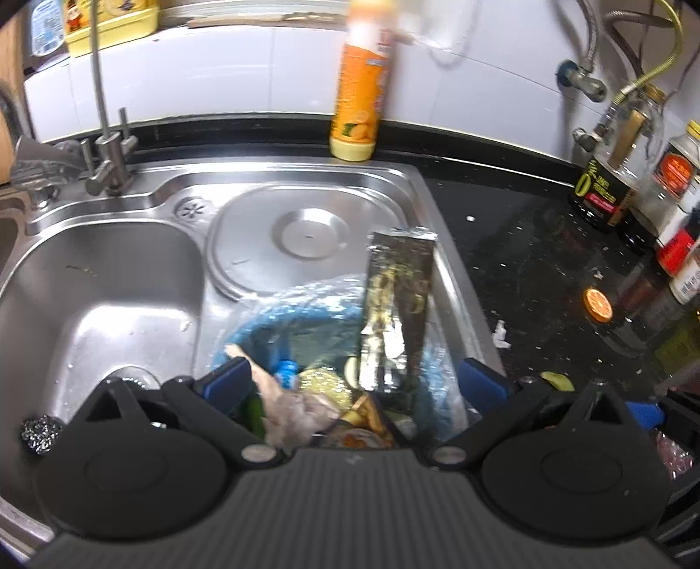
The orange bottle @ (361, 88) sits 318mm from the camera.
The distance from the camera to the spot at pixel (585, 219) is 421mm.
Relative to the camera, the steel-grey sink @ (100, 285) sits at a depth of 349mm.
